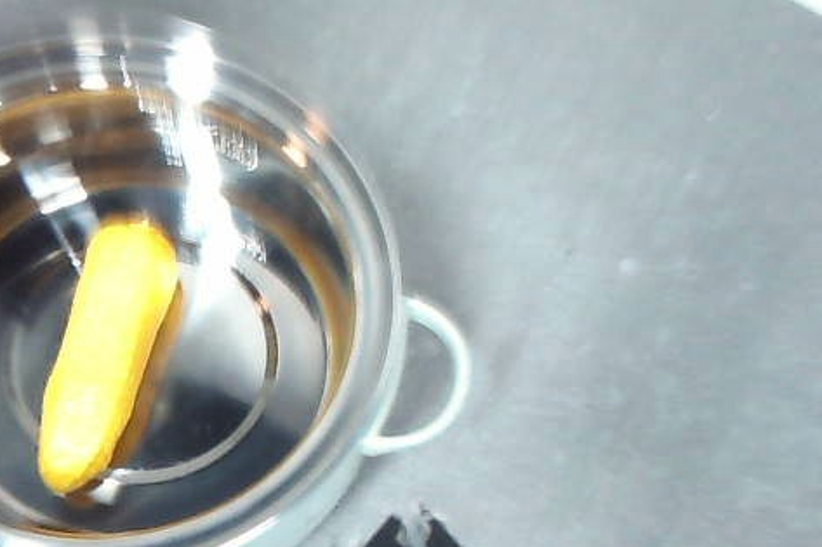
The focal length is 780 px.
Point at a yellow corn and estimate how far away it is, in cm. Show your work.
Location: (108, 353)
Opposite edges: (65, 495), (147, 219)
Apparent size = √((147 - 65)² + (495 - 219)²) = 288 px
Actual size ≈ 13.4 cm
Distance from the camera = focal length × actual size / apparent size = 780 × 13.4 / 288 = 36.3 cm
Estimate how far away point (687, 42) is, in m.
0.57
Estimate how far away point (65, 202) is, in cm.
39.7
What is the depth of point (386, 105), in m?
0.52
